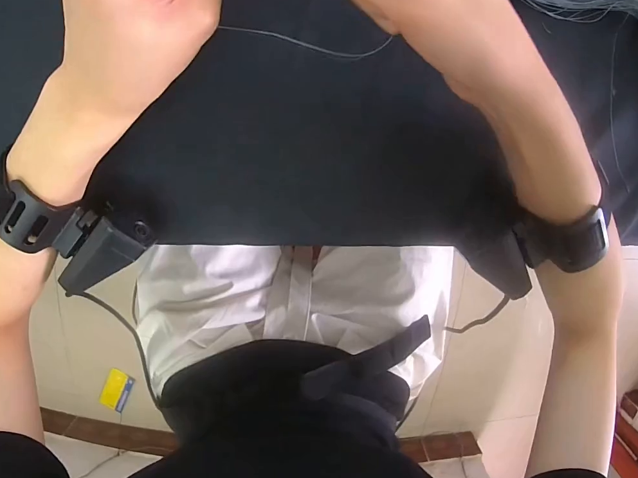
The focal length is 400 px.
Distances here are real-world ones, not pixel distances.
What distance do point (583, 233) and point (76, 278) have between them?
287mm

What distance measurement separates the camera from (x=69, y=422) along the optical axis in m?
1.029

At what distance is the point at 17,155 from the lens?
150 millimetres

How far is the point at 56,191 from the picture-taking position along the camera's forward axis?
0.511 ft

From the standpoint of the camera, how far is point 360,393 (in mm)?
395

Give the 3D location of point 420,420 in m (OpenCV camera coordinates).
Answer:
(0.327, 0.531, 1.066)

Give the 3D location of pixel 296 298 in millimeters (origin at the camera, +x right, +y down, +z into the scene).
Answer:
(-24, 67, 438)

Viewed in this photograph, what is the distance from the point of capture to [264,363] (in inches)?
15.44

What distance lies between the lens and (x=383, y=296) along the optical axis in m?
0.437

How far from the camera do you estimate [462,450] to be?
988 millimetres

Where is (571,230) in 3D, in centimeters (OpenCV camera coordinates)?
(14.0, -0.4, 18.4)

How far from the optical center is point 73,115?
137 millimetres

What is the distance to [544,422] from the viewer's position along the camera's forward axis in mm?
226

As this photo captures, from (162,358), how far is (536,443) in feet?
1.256
